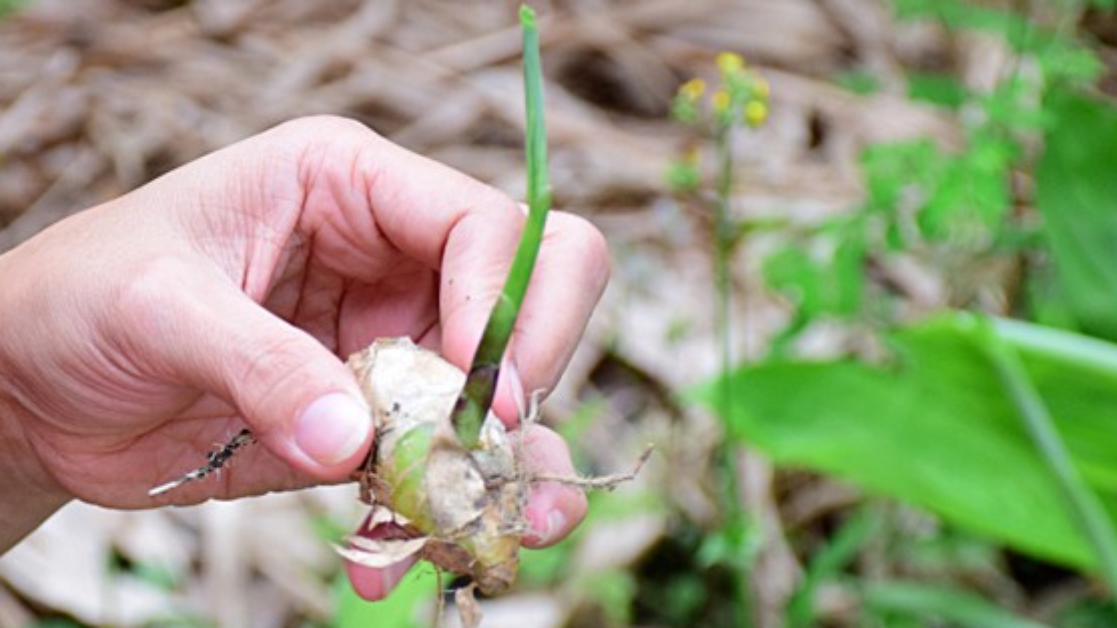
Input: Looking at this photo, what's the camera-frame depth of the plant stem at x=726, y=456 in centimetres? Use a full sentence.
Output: From where the picture was taken, the plant stem at x=726, y=456 is about 78.9 cm away.
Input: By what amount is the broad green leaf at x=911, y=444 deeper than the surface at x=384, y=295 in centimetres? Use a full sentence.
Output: From the camera, the broad green leaf at x=911, y=444 is more distant than the surface at x=384, y=295 by 19.4 cm.
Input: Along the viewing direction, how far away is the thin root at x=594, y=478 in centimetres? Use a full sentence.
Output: The thin root at x=594, y=478 has a depth from the camera of 64.3 cm.
